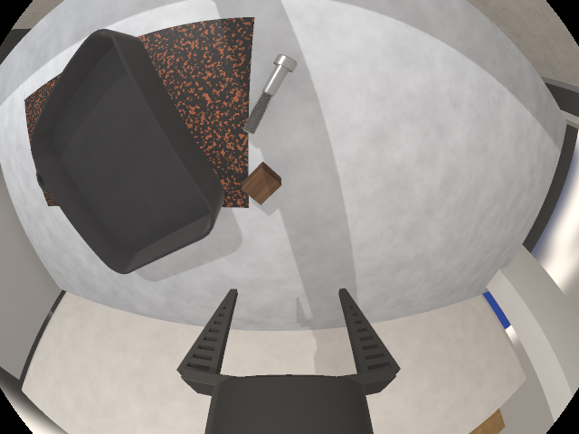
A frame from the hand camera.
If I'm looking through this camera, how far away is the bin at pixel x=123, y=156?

233 mm

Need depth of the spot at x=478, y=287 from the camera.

547 mm

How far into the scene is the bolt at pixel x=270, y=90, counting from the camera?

199 mm

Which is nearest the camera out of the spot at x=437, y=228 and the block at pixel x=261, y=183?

the block at pixel x=261, y=183

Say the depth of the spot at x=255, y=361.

467 mm

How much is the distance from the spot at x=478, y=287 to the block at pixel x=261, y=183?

883 mm

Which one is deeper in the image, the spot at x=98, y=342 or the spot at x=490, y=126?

the spot at x=98, y=342

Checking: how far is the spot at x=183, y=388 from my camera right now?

360 mm

